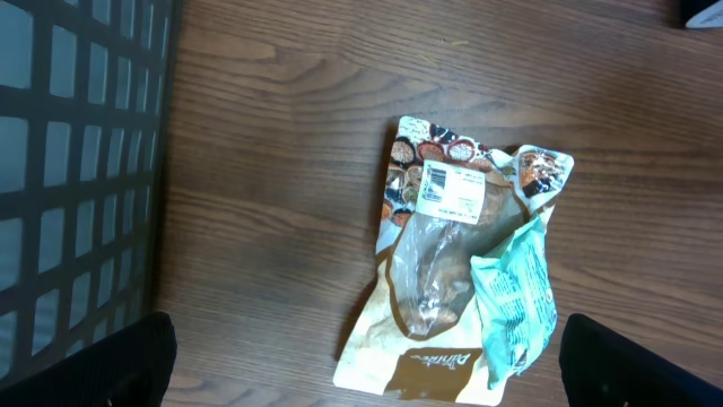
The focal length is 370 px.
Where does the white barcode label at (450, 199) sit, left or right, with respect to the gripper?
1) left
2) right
2
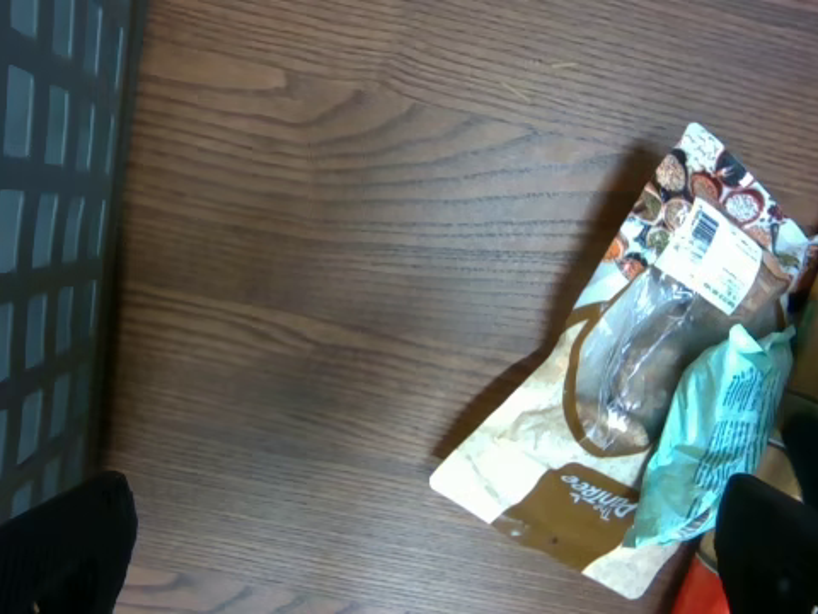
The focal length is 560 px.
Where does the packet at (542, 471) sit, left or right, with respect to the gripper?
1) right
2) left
1
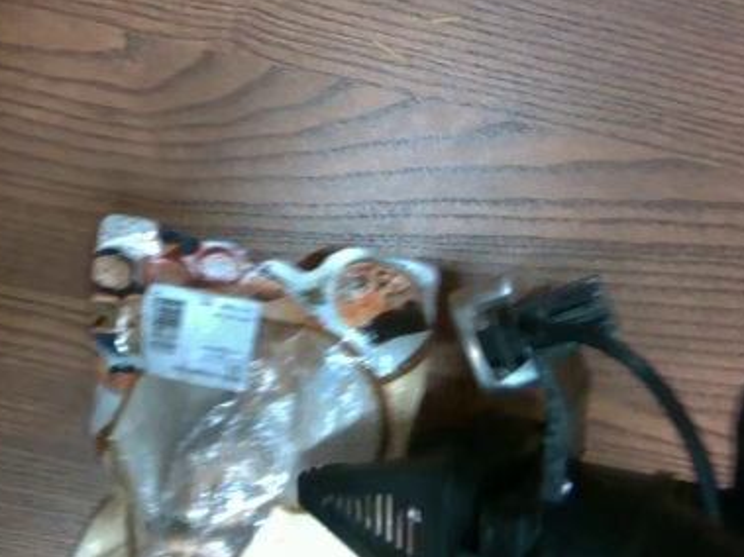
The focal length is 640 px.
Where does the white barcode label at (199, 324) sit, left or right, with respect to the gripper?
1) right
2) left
2
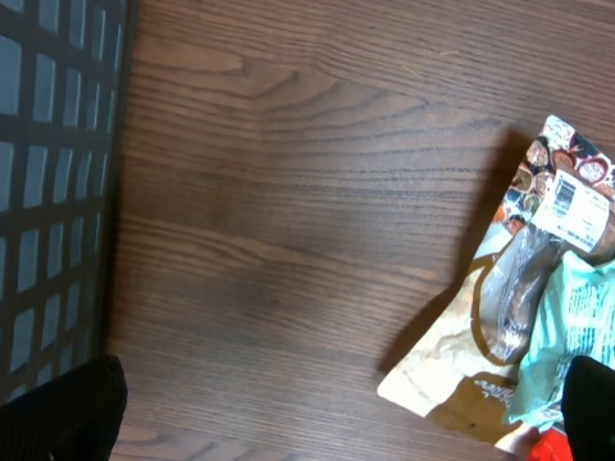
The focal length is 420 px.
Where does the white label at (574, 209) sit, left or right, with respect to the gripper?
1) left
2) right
2
